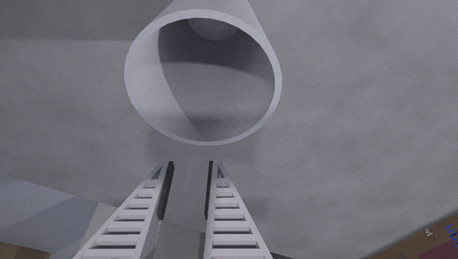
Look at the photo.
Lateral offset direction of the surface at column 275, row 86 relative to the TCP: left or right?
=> Right
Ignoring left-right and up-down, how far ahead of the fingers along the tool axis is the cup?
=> 7 centimetres
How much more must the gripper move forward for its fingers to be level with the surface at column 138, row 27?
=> 12 centimetres
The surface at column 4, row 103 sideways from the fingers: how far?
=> Left by 20 centimetres
